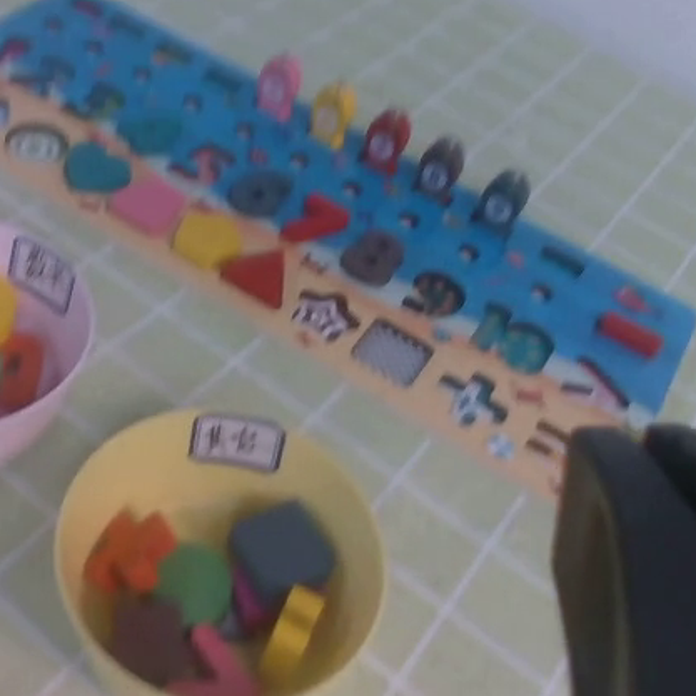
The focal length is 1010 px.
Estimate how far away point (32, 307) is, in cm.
47.5
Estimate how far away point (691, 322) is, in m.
0.583
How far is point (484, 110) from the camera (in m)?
0.711
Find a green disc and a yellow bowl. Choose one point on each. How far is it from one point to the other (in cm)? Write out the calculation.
Green disc: pixel (194, 571), depth: about 39.7 cm
Yellow bowl: pixel (176, 463), depth: about 42.4 cm
Difference across the image: about 3.9 cm
Depth difference = 42.4 - 39.7 = 2.7 cm
Straight-line distance = sqrt(difference across the image^2 + depth difference^2) = sqrt(3.9^2 + 2.7^2) = 4.7 cm
